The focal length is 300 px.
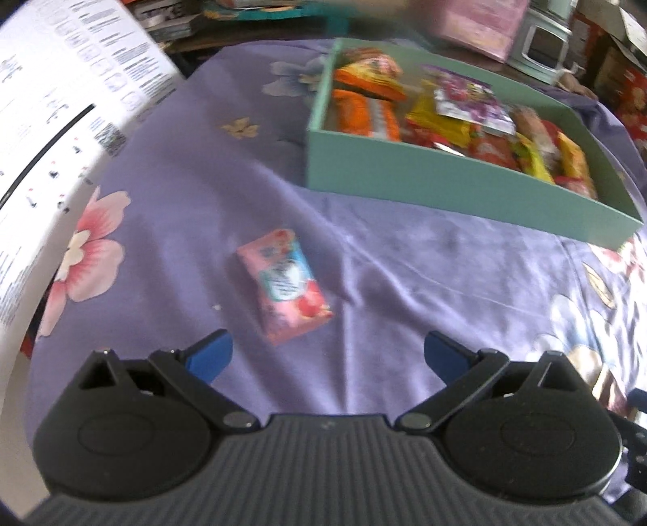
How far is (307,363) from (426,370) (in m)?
0.07

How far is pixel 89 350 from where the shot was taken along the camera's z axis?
157 mm

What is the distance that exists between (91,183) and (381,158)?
13.92 inches

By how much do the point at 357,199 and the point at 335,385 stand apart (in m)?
0.14

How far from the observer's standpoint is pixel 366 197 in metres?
0.23

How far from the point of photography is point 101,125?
305 millimetres

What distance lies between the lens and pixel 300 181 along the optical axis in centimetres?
23.8

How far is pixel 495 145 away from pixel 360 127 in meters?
0.16

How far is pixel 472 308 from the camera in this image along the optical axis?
19.2 cm

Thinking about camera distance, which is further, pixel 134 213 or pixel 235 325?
pixel 134 213

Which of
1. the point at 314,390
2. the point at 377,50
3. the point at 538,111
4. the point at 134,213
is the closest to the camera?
the point at 314,390

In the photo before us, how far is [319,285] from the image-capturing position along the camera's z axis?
19.3 centimetres

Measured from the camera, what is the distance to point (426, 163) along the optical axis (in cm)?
19.9

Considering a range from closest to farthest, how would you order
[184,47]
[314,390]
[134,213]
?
1. [314,390]
2. [134,213]
3. [184,47]

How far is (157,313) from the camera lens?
0.18 m

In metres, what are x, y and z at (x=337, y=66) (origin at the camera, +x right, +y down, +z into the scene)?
(0.012, -0.233, 0.310)

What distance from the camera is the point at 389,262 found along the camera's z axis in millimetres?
206

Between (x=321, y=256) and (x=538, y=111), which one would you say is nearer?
(x=321, y=256)

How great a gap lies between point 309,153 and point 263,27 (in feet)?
1.52

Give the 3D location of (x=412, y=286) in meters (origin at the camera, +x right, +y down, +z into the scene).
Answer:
(0.058, 0.017, 0.197)

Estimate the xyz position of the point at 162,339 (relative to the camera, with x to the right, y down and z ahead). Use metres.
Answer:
(-0.105, 0.051, 0.168)

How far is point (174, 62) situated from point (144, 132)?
11.55 inches

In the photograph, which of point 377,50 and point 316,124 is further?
point 377,50
